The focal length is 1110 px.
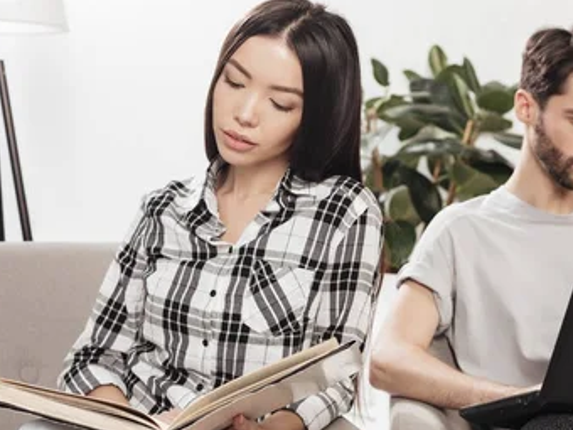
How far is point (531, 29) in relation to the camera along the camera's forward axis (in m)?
3.26

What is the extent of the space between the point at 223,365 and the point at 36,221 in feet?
6.52

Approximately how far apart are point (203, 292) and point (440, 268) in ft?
1.43

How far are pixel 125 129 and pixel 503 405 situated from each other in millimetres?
2155

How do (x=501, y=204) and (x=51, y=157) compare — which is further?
(x=51, y=157)

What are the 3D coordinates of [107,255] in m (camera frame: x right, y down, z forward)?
(-0.28, 0.06, 1.79)

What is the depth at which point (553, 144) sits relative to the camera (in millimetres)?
1802

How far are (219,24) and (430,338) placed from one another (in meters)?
1.80

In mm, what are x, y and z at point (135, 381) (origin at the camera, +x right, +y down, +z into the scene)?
(-206, 228, 1531)

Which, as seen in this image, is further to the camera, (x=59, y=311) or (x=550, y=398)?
(x=59, y=311)

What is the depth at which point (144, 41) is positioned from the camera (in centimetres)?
331

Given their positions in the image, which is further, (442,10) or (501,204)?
(442,10)

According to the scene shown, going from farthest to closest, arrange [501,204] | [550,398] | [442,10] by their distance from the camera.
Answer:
1. [442,10]
2. [501,204]
3. [550,398]

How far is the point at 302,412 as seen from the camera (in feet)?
4.64

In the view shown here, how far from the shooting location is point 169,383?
1.50 meters

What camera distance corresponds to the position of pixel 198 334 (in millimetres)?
1508

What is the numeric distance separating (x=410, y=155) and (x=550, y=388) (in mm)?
1626

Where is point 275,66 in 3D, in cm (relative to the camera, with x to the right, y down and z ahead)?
(-1, -20, 153)

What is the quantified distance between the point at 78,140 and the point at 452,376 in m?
2.02

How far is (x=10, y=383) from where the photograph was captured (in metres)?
1.23

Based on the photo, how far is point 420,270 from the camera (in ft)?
5.78

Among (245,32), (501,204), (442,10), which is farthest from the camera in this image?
(442,10)

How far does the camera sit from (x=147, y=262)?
5.25 feet
